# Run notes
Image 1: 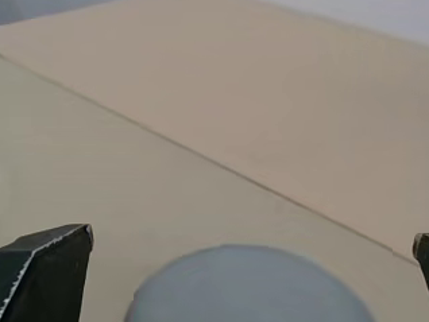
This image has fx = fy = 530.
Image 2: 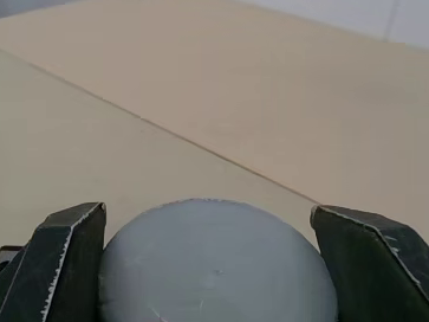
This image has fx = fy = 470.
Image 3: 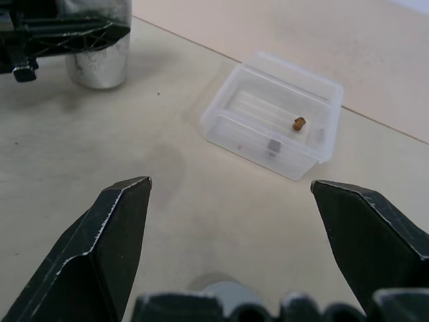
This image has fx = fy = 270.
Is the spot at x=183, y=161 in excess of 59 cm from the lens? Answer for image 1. no
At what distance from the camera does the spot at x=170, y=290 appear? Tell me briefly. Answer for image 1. Looks like 9.2 cm.
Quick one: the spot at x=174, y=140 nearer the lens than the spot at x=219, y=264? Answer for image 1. no
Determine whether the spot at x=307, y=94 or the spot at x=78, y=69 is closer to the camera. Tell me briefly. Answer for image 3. The spot at x=78, y=69 is closer to the camera.
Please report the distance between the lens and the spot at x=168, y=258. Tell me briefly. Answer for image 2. Estimated at 8.9 cm.
